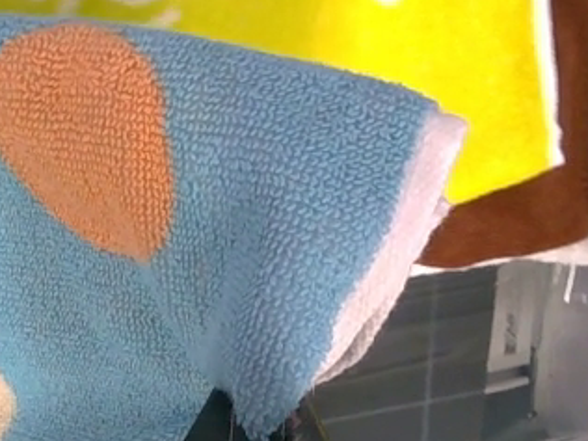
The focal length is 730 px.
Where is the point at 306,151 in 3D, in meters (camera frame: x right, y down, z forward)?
(0.002, -0.011, 0.125)

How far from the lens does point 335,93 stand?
0.420 ft

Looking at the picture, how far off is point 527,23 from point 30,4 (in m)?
0.17

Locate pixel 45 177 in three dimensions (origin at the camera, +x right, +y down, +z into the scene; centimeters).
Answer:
(-5.1, -0.9, 15.0)

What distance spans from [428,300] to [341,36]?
17.6cm

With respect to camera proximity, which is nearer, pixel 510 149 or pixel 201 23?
pixel 201 23

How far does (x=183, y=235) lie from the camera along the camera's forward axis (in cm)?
13.8

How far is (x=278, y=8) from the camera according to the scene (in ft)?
0.81

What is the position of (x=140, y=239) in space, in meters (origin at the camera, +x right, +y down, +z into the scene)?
(-0.031, 0.004, 0.145)

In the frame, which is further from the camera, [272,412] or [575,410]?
[575,410]

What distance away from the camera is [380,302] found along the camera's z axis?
0.13 metres

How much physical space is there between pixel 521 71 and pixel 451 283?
0.14 m

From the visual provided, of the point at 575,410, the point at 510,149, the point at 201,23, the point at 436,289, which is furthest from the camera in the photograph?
the point at 575,410

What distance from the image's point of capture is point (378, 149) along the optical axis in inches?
4.87

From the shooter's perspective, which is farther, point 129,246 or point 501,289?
point 501,289

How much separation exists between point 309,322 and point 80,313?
0.06 metres

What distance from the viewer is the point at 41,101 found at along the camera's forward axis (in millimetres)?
146

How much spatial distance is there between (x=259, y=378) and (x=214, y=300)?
2.1 cm

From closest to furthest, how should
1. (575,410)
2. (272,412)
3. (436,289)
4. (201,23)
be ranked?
1. (272,412)
2. (201,23)
3. (436,289)
4. (575,410)

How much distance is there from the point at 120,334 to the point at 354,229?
2.50 inches

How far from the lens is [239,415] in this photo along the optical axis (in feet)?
0.37

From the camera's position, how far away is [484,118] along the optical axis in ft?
0.92

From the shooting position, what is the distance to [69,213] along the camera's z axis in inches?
5.95
